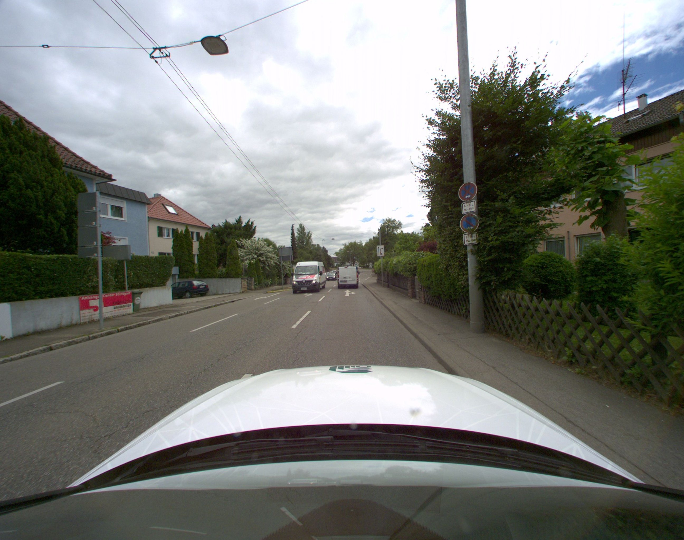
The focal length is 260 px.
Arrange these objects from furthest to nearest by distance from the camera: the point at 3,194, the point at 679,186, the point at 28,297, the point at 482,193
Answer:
1. the point at 3,194
2. the point at 28,297
3. the point at 482,193
4. the point at 679,186

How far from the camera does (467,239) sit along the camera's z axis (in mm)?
5470

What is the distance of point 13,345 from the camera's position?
238 inches

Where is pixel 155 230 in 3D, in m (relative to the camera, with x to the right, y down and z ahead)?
(-21.25, -4.21, 28.46)

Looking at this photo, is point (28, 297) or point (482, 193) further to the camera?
point (28, 297)

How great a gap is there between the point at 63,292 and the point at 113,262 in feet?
6.24

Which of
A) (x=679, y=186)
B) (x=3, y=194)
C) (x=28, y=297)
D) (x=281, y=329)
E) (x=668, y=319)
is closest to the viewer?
(x=679, y=186)

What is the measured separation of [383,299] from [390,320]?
487 centimetres

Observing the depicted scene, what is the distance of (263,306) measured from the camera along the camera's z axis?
1151 cm

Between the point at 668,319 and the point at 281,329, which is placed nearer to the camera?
the point at 668,319

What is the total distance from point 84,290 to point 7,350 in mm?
3832

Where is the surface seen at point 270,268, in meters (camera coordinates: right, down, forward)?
(-9.05, -0.07, 30.17)

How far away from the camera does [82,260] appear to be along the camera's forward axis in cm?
858

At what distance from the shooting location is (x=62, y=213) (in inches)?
354

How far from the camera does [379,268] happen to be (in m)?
23.7

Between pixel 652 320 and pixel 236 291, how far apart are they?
22.6 metres

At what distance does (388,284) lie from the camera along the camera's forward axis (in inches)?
787

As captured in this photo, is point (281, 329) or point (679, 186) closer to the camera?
point (679, 186)

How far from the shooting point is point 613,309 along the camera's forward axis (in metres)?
2.81

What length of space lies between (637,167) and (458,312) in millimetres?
5163

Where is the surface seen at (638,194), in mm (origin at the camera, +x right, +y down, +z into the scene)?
(2629, -657, 2307)

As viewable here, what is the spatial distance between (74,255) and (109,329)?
2875 millimetres

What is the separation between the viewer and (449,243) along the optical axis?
20.8 ft
